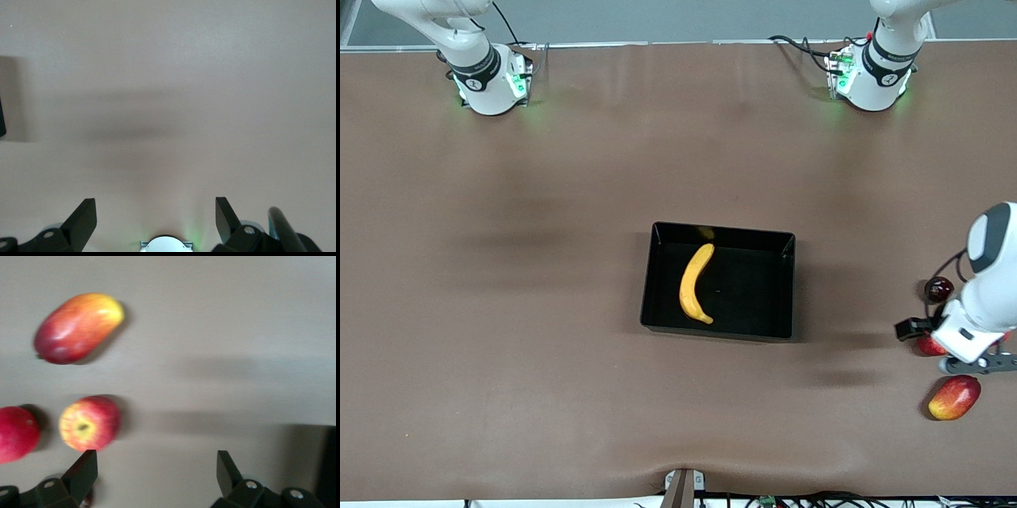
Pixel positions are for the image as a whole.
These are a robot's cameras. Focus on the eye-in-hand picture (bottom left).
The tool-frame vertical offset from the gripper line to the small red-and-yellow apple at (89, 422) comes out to 0.9 cm up.
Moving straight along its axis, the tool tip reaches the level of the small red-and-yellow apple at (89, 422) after 7.8 cm.
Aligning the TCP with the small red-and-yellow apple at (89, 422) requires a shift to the left.
